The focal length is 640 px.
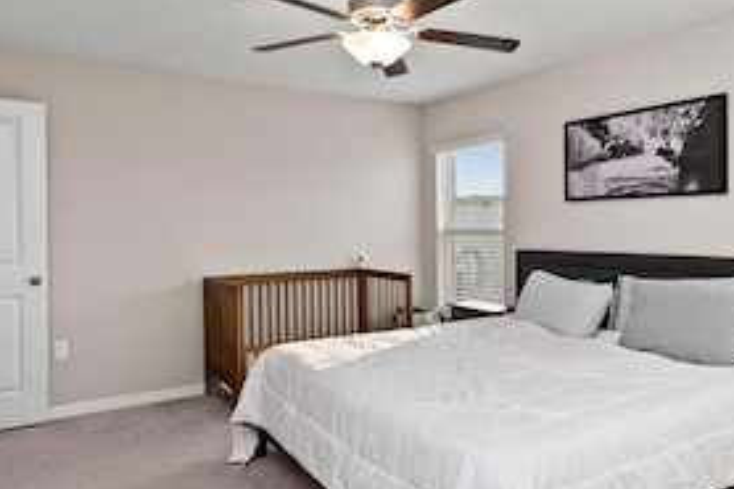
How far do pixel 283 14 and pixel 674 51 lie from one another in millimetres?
2366

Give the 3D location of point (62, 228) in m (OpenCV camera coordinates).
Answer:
(-2.04, -0.13, 4.54)

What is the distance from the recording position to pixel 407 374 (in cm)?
286

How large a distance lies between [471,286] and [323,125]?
1927mm

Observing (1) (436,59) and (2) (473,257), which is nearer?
(1) (436,59)

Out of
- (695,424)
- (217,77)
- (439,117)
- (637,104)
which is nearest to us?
(695,424)

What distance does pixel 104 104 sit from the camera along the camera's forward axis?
15.2 feet

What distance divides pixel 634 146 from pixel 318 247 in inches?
108

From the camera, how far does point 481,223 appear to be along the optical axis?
18.1 feet

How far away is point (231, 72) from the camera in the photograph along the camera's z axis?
15.9ft

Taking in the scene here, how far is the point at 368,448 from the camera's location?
2.46 meters

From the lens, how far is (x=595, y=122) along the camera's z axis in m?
4.30

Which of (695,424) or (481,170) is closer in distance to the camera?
(695,424)

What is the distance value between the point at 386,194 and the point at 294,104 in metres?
1.20

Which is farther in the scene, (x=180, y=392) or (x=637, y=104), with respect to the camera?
(x=180, y=392)

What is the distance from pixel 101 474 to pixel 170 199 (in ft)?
6.83

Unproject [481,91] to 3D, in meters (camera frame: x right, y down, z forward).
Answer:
(1.01, -1.34, 5.38)

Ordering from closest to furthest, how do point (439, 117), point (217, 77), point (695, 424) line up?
point (695, 424)
point (217, 77)
point (439, 117)

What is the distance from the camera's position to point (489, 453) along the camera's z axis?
1.99 m

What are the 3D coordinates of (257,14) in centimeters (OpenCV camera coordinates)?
(-58, -128, 353)

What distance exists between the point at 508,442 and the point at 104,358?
3.50 meters

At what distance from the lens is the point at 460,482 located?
1.99m

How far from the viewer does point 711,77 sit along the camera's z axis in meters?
3.56
